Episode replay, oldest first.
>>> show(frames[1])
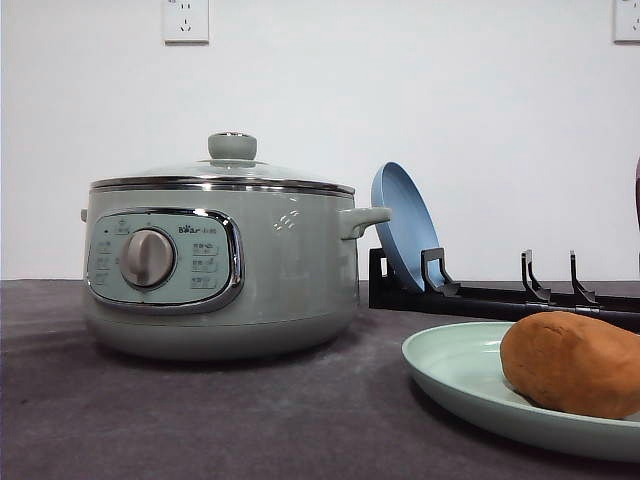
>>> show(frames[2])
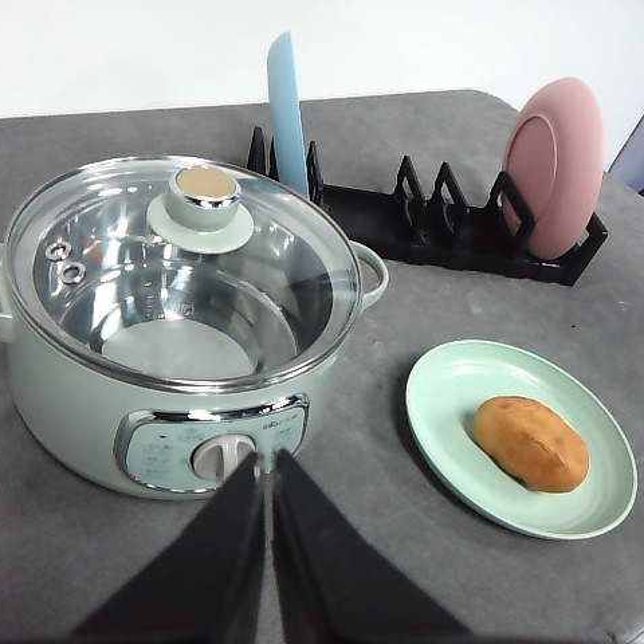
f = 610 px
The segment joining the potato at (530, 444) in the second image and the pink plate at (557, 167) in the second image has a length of 317mm.
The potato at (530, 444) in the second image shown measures 64mm across.
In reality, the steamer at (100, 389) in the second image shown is 272mm wide.
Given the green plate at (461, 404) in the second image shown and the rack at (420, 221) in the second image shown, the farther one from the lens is the rack.
